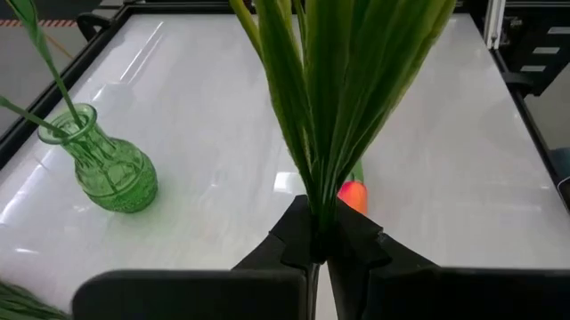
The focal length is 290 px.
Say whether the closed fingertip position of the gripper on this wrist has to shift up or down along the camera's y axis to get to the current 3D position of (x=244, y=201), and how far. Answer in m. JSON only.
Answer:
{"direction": "down", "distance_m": 0.028}

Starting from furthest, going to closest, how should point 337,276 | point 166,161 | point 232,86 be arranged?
1. point 232,86
2. point 166,161
3. point 337,276

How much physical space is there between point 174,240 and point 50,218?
168mm

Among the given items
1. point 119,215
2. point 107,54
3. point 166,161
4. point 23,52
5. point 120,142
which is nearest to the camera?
point 120,142

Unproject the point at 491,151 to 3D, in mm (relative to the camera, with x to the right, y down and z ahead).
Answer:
(267, -15, 375)

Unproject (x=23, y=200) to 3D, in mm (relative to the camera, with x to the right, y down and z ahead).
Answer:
(-345, 49, 373)

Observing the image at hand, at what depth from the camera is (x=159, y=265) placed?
0.314m

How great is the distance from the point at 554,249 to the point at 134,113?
0.573m

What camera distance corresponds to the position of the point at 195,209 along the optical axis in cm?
35.1

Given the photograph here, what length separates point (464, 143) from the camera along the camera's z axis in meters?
0.385

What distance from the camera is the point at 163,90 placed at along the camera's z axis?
48.9cm

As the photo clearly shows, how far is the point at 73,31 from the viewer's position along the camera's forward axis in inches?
89.43

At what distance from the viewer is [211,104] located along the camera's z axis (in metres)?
0.461

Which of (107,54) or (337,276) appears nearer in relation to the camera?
(337,276)

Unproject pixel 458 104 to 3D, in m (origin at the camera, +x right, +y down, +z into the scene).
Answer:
(0.255, -0.087, 0.427)

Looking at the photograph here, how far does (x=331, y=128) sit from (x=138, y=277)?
0.203ft

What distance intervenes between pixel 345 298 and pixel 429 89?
45.5 cm

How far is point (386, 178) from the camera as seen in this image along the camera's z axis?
1.186 ft

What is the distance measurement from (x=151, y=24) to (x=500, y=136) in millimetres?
680

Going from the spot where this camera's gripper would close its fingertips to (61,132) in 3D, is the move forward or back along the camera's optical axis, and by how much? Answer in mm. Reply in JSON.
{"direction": "forward", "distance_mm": 140}

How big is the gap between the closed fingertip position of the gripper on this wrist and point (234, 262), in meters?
0.230

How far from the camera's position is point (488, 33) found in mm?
504

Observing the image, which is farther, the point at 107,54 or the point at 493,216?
the point at 107,54

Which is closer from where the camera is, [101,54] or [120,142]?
[120,142]

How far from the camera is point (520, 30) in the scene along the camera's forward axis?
57.3 centimetres

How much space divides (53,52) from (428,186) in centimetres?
274.5

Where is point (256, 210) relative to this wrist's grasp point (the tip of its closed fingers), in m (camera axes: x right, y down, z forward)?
(-0.048, 0.038, 0.237)
